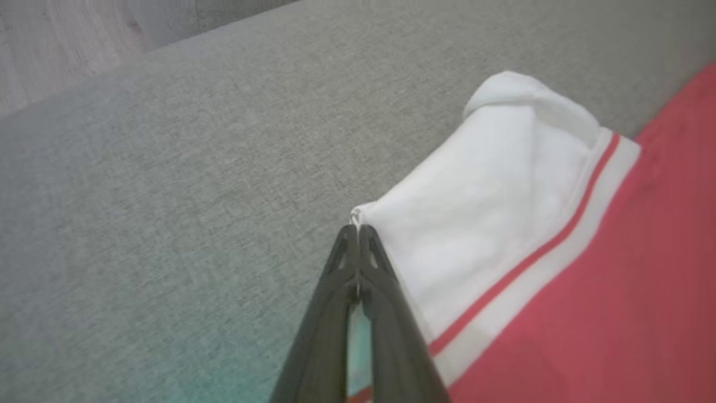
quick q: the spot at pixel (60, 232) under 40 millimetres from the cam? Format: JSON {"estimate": false}
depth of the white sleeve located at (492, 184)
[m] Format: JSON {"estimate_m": 0.100}
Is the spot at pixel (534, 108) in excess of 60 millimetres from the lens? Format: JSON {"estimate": true}
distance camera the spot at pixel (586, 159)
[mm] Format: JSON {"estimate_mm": 110}
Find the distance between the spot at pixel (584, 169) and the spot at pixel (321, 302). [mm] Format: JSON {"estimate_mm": 116}
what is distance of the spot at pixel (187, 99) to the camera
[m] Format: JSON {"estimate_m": 0.121}
